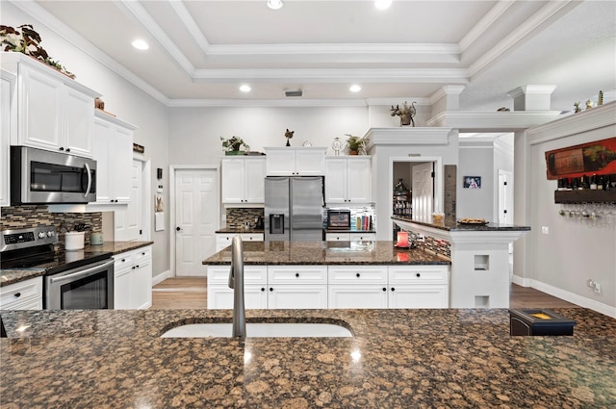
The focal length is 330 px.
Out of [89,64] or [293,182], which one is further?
[293,182]

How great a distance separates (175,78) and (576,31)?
5.05m

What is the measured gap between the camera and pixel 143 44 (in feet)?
12.7

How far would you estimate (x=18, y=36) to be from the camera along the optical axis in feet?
9.66

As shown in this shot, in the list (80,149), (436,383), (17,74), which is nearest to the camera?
(436,383)

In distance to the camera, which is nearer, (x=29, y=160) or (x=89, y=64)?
(x=29, y=160)

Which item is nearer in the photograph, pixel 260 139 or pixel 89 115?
pixel 89 115

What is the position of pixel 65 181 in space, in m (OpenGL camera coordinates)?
(-2.06, 0.20, -2.82)

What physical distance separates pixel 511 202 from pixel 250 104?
6.85m

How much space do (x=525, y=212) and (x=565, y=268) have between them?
102cm

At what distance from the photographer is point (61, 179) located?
276 cm

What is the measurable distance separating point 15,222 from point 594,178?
5968mm

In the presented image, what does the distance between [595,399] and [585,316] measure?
0.76 metres

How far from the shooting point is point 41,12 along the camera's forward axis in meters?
3.16

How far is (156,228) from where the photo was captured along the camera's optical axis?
5480mm

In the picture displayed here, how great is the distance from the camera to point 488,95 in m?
5.64

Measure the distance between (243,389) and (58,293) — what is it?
2.44m

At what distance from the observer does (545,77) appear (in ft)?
15.9

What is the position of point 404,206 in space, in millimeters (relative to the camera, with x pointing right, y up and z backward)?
(1968, -39, -6746)

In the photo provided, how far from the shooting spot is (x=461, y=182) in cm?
758

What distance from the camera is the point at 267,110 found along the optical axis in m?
6.08

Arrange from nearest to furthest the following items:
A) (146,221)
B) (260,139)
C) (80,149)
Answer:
(80,149) < (146,221) < (260,139)

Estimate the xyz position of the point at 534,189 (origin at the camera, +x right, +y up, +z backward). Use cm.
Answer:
(357, 24, -522)
